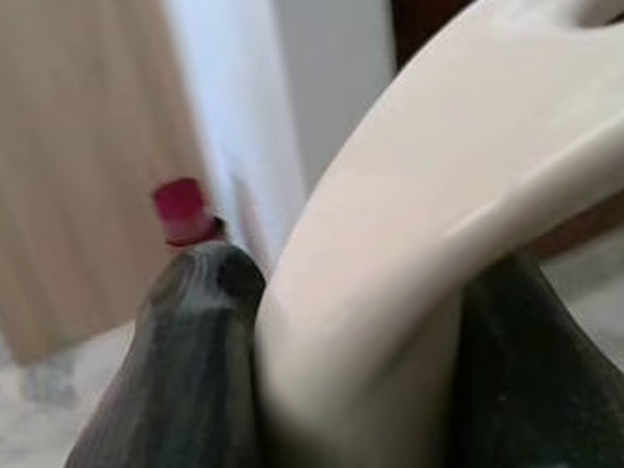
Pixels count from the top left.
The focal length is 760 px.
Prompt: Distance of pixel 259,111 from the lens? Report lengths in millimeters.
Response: 974 mm

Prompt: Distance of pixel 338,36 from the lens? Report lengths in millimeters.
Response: 887 mm

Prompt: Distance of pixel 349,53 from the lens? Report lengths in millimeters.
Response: 900 mm

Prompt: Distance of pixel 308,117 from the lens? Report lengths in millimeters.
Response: 908 mm

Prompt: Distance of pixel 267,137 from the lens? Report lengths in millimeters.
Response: 988 mm

